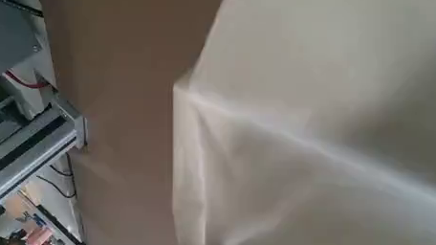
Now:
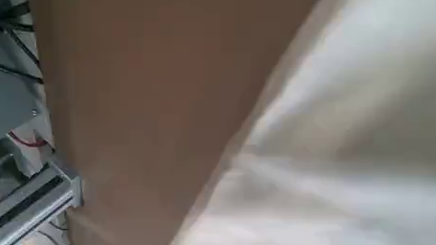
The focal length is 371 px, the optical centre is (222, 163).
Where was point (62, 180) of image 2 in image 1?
[65, 120]
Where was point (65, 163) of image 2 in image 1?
[68, 102]
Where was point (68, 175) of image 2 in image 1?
[71, 115]
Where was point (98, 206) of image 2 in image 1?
[101, 146]
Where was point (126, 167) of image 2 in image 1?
[130, 100]
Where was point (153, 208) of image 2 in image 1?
[157, 143]
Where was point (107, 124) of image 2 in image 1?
[110, 56]
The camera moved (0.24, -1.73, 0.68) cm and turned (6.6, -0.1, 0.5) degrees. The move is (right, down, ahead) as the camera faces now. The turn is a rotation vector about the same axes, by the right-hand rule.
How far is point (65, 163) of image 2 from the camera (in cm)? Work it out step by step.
Match in image 1: (68, 102)
Lens distortion: small
Corrected for the turn = (68, 102) rotated by (-6.6, 0.1, -0.5) degrees = (70, 147)
Shift in y = 147 - 163 = -16 px
Pixels from centre = 147 - 163 = -16 px
Depth = (focal length · move down - pixels from centre · move ahead) / shift = (371 · (-1.73) - (-16) · 0.68) / (-16) = (-641.83 - (-10.88)) / (-16) = -630.95 / (-16) = 39.4 cm
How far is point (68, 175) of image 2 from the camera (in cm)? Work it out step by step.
Match in image 1: (71, 115)
Lens distortion: small
Corrected for the turn = (71, 115) rotated by (-6.6, 0.1, -0.5) degrees = (73, 159)
Shift in y = 159 - 175 = -16 px
Pixels from centre = 159 - 163 = -4 px
Depth = (focal length · move down - pixels from centre · move ahead) / shift = (371 · (-1.73) - (-4) · 0.68) / (-16) = (-641.83 - (-2.72)) / (-16) = -639.11 / (-16) = 39.9 cm
